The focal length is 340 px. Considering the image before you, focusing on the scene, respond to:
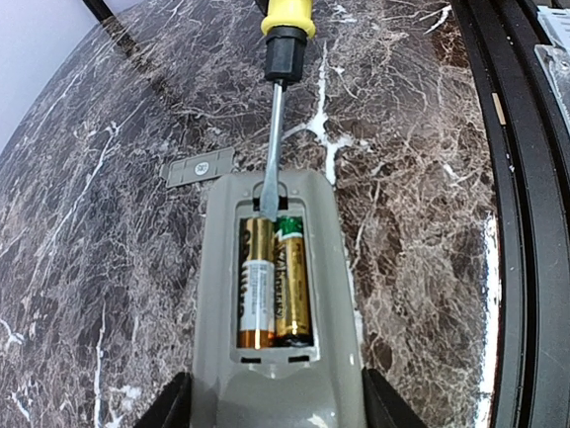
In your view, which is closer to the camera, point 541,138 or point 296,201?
point 296,201

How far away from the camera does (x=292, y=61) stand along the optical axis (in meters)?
0.10

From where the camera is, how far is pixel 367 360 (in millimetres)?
146

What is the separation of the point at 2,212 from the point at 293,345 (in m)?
0.46

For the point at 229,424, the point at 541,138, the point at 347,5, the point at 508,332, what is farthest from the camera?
the point at 347,5

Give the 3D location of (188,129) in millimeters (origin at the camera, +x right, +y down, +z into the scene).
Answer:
(-81, -70, 270)

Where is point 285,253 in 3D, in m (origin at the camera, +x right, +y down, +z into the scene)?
(0.000, 0.012, 0.107)

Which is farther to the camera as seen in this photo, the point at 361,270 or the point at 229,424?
the point at 361,270

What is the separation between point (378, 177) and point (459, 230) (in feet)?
0.18

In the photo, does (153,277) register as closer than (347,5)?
Yes

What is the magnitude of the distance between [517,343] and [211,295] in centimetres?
13.7

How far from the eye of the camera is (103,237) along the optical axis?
24.5 centimetres

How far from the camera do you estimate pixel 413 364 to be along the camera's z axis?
0.14 meters

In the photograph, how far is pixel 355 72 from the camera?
0.24 meters

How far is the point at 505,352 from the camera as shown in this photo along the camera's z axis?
12.5 cm

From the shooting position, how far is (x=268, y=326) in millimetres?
92

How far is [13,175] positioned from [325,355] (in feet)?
1.70

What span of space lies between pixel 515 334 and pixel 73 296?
0.959 feet

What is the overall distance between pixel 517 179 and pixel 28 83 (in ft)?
2.58

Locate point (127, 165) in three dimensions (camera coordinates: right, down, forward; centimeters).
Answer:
(-14.0, -4.3, 27.8)

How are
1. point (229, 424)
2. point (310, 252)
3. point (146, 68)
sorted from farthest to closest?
point (146, 68), point (310, 252), point (229, 424)

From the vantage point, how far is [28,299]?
9.66 inches

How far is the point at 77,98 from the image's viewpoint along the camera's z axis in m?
0.41
